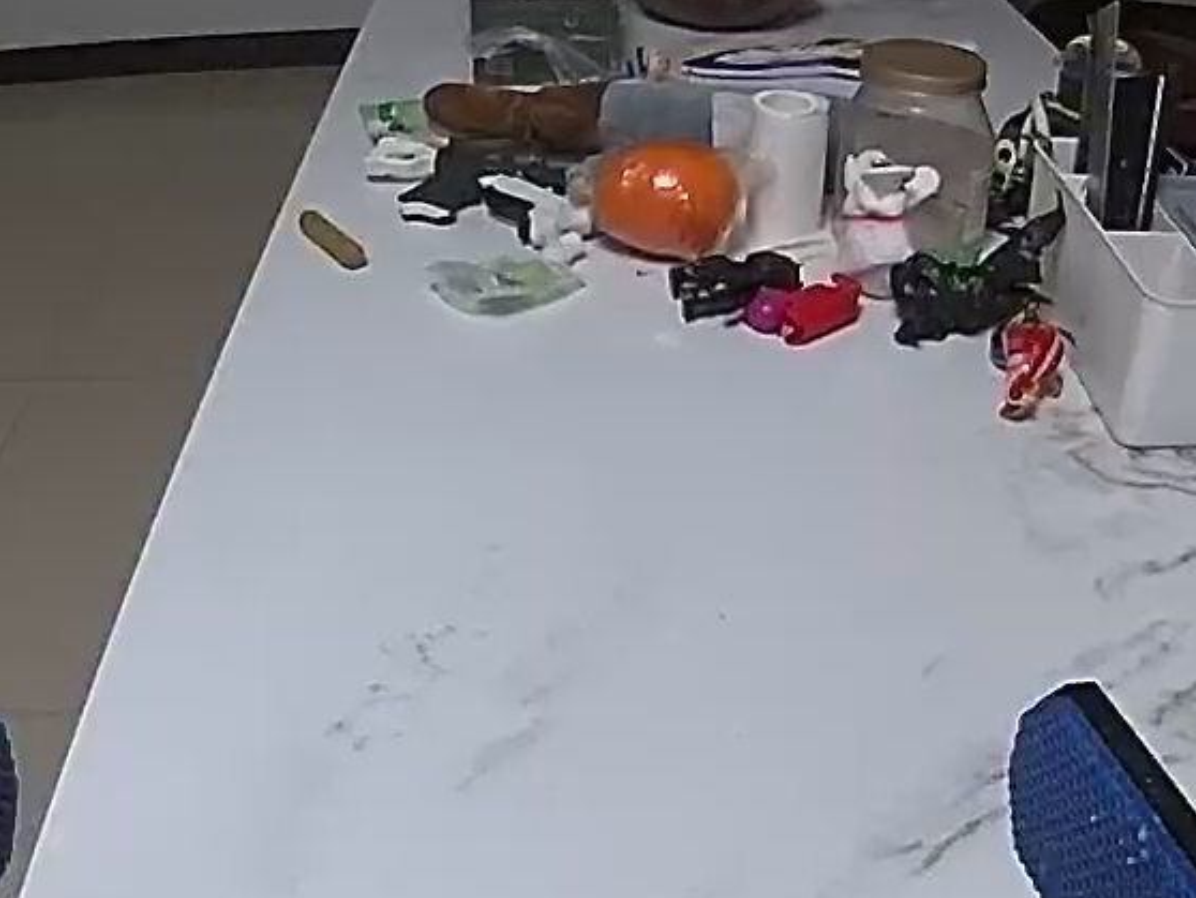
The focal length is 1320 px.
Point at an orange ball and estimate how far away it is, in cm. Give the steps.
Position in the image: (659, 198)
Edge pixels: (592, 202), (738, 202)
Apparent size = 738 - 592 = 146 px
Physical size ~ 10.3 cm
Distance = focal length * physical size / apparent size = 1320 * 10.3 / 146 = 93.1 cm
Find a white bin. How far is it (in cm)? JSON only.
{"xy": [1182, 352], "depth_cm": 70.1}
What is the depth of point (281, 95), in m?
3.400
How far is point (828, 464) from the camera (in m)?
0.737
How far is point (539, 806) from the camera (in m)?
0.532
